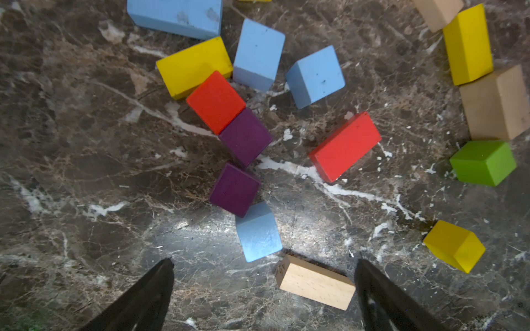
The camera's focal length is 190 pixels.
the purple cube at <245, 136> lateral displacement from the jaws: Left by 1.2 cm.
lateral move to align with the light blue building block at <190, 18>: Left by 5.1 cm.
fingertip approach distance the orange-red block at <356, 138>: 9.2 cm.
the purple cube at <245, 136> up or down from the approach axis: Up.
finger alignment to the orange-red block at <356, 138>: Right by 8.1 cm and up by 3.4 cm.
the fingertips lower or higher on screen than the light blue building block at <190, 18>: Lower.
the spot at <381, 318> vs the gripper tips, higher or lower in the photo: Lower.
